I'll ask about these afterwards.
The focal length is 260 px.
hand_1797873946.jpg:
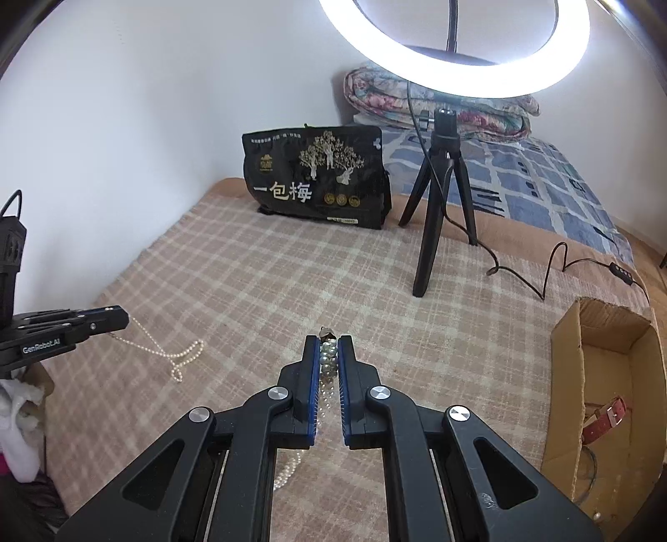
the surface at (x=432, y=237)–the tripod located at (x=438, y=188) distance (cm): 5.3
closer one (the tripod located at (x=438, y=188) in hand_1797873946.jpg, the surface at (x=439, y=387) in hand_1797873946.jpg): surface at (x=439, y=387) in hand_1797873946.jpg
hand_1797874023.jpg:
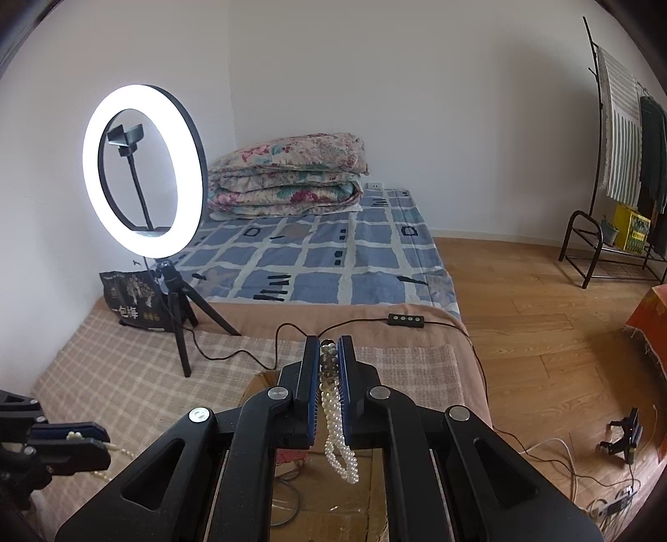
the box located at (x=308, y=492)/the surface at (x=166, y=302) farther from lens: surface at (x=166, y=302)
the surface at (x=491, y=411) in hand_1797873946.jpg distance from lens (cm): 16.8
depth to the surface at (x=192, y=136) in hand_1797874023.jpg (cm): 21.0
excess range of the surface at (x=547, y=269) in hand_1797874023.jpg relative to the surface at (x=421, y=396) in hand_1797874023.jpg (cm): 76.4
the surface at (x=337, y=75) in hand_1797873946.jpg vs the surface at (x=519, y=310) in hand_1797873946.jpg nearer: surface at (x=519, y=310) in hand_1797873946.jpg
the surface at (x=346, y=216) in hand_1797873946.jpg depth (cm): 36.7
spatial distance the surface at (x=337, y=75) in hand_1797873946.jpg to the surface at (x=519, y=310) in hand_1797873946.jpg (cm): 104.3
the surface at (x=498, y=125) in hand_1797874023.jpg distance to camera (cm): 103.7
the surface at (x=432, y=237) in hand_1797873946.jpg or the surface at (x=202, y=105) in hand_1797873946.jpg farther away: surface at (x=202, y=105) in hand_1797873946.jpg
